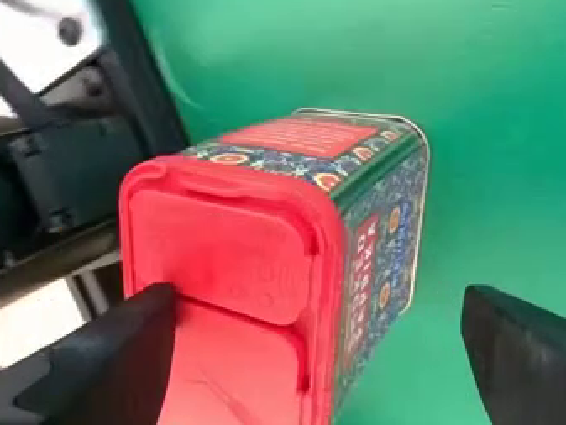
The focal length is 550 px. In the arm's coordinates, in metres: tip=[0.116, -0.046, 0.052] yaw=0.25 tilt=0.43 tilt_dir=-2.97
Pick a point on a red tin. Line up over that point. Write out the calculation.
Red tin: at (276, 283)
Going straight down, the gripper lands at: (305, 308)
Gap right in the image ≈ -0.002 m
Gap up in the image ≈ 0.009 m
Image right, in the arm's axes = (cos(yaw), sin(yaw)) = (cos(0.25), sin(0.25)) = (0.969, 0.247)
Image up, in the arm's axes = (-sin(yaw), cos(yaw)) = (-0.247, 0.969)
Move = gap right × image right + gap up × image up = -0.002 × (0.969, 0.247) + 0.009 × (-0.247, 0.969) = (-0.004, 0.008) m
Goal = tip + move = (0.116, -0.046) + (-0.004, 0.008) = (0.112, -0.038) m
Length of the move = √((-0.004)² + 0.008²) = 0.009 m
Lined up to begin with (within 0.02 m)? 0.009 < 0.02, so yes
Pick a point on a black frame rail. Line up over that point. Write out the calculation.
Black frame rail: at (108, 5)
Going straight down, the gripper lands at: (305, 308)
Gap right in the image ≈ -0.093 m
Gap up in the image ≈ 0.062 m
Image right, in the arm's axes = (cos(yaw), sin(yaw)) = (cos(0.25), sin(0.25)) = (0.969, 0.247)
Image up, in the arm's axes = (-sin(yaw), cos(yaw)) = (-0.247, 0.969)
Move = gap right × image right + gap up × image up = -0.093 × (0.969, 0.247) + 0.062 × (-0.247, 0.969) = (-0.105, 0.037) m
Goal = tip + move = (0.116, -0.046) + (-0.105, 0.037) = (0.011, -0.009) m
Length of the move = √((-0.105)² + 0.037²) = 0.111 m
Lined up to begin with (within 0.02 m)? 0.111 ≥ 0.02, so no
